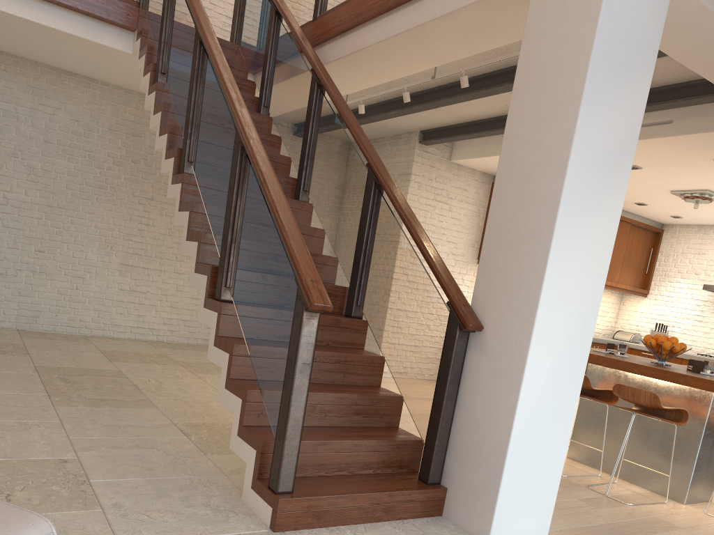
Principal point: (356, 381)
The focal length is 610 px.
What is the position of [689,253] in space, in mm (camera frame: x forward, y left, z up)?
(9176, -5015, 1926)

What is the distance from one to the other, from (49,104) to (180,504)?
5.69 meters

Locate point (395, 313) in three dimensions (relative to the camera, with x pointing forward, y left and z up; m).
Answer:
(3.62, -0.23, 0.40)

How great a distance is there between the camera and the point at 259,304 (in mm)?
3085

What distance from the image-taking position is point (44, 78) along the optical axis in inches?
255

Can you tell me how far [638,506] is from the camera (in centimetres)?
404

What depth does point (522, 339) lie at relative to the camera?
2869 mm

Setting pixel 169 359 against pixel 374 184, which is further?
pixel 169 359

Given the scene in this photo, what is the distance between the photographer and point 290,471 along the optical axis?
2.76 m

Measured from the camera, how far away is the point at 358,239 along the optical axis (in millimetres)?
3919

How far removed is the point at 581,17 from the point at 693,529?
295 centimetres

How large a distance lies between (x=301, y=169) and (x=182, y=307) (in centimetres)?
371

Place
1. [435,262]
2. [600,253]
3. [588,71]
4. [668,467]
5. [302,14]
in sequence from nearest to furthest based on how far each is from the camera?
[588,71], [600,253], [435,262], [668,467], [302,14]

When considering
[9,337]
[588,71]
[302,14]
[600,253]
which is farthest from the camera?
[9,337]

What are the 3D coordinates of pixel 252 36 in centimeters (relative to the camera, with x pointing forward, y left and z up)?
(567, 97, 321)

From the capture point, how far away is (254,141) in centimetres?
324

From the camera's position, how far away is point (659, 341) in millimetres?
4537

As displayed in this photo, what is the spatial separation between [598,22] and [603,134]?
455 millimetres

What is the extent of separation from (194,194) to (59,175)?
3534 millimetres

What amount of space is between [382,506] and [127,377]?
128 inches

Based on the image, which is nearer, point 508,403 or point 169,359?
point 508,403

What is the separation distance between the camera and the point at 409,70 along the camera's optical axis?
485cm

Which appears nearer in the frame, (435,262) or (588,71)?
(588,71)
